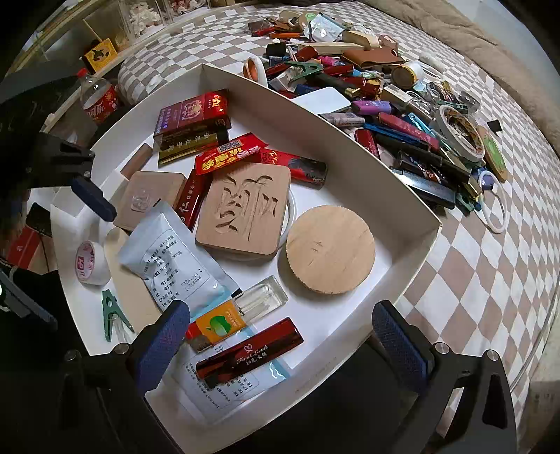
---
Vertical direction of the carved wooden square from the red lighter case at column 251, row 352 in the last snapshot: up
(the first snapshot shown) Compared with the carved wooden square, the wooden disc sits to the right in the photo.
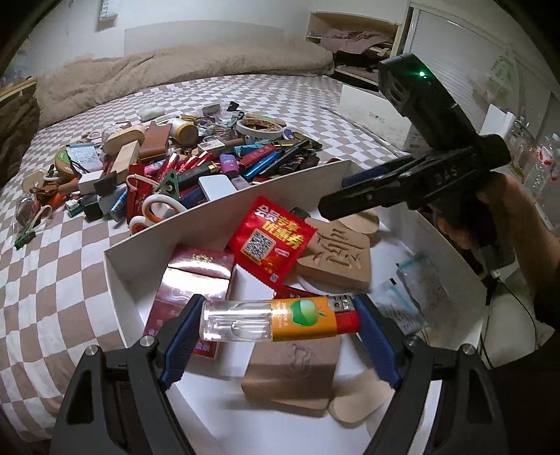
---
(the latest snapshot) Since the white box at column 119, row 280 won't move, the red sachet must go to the left in the image to meet it.
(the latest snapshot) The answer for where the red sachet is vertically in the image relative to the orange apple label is up.
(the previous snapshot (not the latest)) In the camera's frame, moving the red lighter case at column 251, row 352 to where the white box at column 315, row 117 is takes 4.9 centimeters to the right, 18.1 centimeters up and 1.7 centimeters forward.
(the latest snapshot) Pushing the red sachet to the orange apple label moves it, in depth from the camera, closer
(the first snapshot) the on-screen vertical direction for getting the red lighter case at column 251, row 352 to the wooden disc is up
